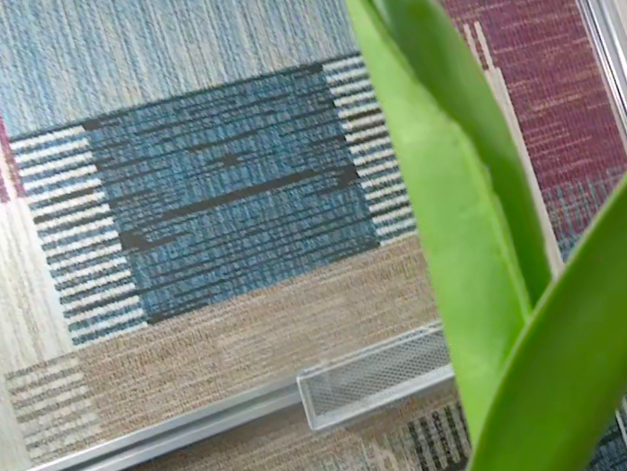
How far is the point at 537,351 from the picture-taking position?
7.7cm

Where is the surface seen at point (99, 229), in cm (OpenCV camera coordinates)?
(-20.8, -0.3, 76.0)

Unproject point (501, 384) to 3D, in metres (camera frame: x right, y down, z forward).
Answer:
(0.025, 0.019, 0.080)

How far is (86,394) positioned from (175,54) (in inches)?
13.91

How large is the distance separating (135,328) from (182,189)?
14.7 cm

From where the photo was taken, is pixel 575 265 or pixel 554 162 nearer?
pixel 575 265

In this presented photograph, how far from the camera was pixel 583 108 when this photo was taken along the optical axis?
0.763 metres

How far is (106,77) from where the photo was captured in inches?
30.90

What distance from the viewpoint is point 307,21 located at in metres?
0.790

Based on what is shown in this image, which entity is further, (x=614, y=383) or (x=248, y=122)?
(x=248, y=122)

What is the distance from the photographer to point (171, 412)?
72.6cm

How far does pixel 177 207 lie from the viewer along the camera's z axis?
0.761m

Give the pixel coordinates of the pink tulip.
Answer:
(448, 183)

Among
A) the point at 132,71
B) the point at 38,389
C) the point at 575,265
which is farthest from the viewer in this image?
the point at 132,71

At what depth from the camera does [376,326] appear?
731mm

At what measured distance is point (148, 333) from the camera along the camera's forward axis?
0.740 meters

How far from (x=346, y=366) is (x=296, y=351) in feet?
0.259

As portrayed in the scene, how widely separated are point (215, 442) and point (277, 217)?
0.237m
